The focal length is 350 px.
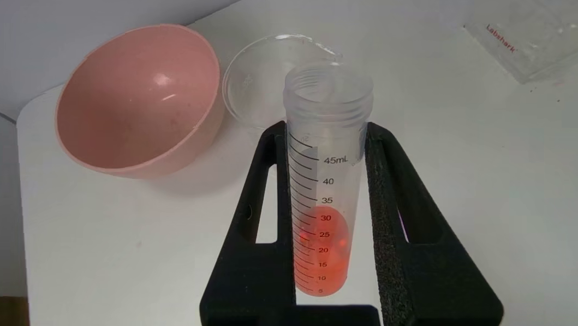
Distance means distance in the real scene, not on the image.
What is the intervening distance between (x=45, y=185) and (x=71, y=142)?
0.115m

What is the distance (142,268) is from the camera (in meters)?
0.324

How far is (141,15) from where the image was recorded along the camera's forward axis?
0.396m

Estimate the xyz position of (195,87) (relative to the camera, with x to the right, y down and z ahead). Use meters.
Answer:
(-0.097, -0.079, 0.365)

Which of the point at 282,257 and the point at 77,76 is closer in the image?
the point at 282,257

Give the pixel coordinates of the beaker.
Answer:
(261, 84)

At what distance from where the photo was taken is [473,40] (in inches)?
13.71

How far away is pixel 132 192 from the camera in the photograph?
358 mm

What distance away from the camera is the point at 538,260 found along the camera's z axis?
265 mm

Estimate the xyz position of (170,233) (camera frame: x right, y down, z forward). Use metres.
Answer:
(-0.110, 0.065, 0.333)

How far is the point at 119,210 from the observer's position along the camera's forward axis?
1.157 ft

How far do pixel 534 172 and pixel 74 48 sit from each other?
47.9 centimetres

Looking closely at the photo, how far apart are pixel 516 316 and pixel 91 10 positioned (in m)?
0.475

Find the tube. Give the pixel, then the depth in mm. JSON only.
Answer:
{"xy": [324, 188], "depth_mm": 125}

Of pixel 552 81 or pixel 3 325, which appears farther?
pixel 3 325

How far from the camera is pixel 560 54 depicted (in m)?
0.324

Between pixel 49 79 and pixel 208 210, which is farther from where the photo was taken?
pixel 49 79

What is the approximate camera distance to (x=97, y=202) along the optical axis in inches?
14.20

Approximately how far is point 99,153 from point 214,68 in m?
0.130
